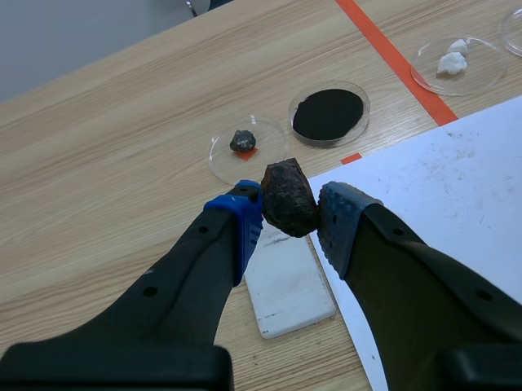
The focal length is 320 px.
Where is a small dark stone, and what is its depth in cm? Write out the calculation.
Pixel: (290, 209)
Edges: (263, 209), (311, 190)
Apparent size = √((311 − 263)² + (209 − 190)²) = 52 px
Actual size ≈ 2.3 cm
Distance = focal length × actual size / apparent size = 320 × 2.3 / 52 = 14.2 cm
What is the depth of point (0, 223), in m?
0.41
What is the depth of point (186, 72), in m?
0.47
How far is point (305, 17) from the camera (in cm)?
46.2
